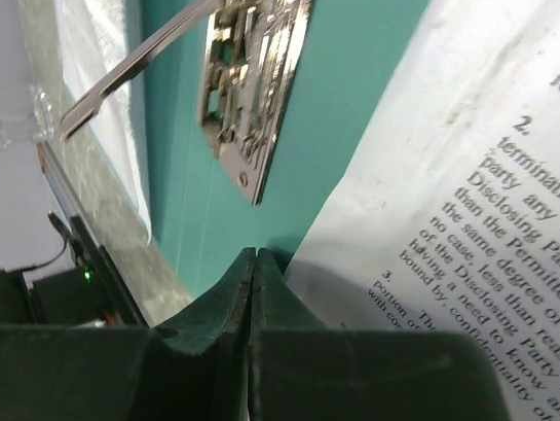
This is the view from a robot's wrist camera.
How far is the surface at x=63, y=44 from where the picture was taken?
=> 327 millimetres
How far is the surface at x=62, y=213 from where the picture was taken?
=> 563 millimetres
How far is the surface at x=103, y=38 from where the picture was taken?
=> 238 millimetres
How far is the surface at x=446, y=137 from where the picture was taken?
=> 82 millimetres
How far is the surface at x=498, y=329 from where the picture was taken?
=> 84 millimetres
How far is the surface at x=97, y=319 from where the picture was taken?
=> 417 millimetres
